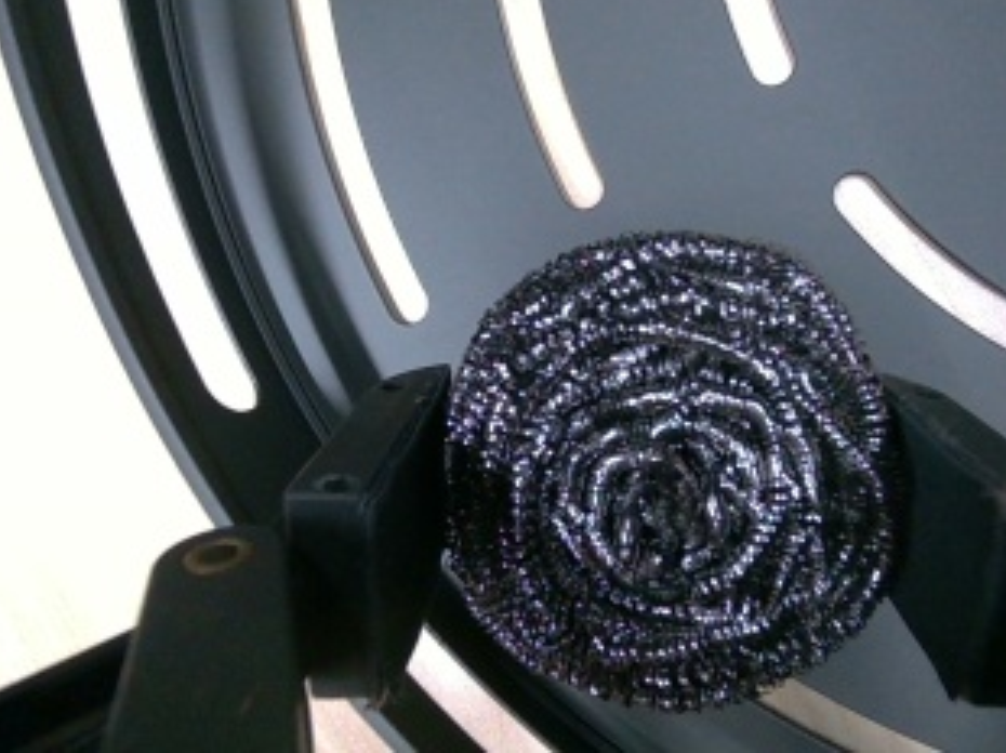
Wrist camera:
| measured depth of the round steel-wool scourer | 0.06 m |
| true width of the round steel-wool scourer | 0.05 m |
